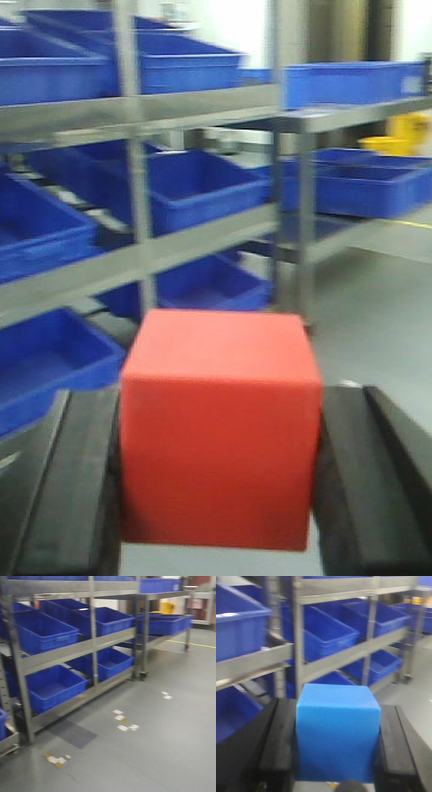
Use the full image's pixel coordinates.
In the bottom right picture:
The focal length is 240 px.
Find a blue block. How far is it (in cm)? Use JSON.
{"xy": [337, 731], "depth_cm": 9.6}
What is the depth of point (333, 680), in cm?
167.3
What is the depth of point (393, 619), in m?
2.03
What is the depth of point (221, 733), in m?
1.18
